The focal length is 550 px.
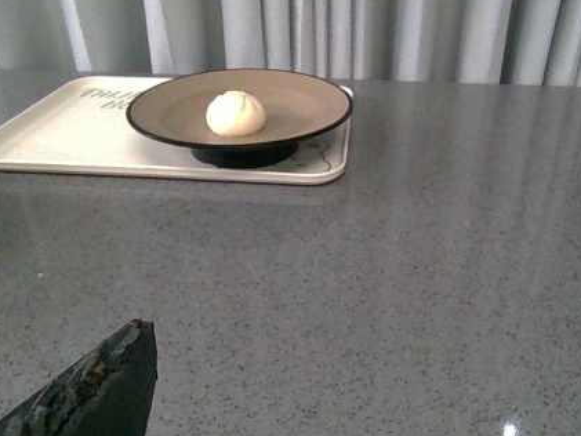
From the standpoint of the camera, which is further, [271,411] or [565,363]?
[565,363]

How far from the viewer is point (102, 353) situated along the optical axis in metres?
0.089

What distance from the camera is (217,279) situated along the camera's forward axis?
1.263ft

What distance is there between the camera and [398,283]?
37.6 centimetres

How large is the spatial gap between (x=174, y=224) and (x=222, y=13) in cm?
42.2

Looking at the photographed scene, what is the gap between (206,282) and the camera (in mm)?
384

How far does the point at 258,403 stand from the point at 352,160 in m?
0.309

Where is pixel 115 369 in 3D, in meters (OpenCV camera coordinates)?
(-0.027, 0.023, 0.086)

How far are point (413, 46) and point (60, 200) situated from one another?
0.509 meters

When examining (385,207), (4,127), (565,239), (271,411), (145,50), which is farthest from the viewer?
(145,50)

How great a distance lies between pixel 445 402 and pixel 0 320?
27.5 centimetres

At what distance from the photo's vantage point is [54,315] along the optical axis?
358 mm

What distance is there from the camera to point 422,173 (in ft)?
1.710

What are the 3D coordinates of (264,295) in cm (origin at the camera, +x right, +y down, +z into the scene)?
(-1.7, 5.2, 36.8)

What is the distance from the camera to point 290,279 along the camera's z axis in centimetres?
38.2

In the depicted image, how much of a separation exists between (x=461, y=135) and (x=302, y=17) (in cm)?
28.2

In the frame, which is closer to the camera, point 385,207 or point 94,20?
point 385,207

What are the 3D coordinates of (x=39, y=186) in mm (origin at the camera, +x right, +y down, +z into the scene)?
(-228, -28, 513)

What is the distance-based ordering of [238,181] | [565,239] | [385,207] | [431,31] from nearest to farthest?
[565,239]
[385,207]
[238,181]
[431,31]

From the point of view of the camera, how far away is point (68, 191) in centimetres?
50.3

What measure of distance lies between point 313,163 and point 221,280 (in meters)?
0.187

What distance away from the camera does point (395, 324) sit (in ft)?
1.117

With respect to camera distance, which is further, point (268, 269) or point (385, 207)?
point (385, 207)
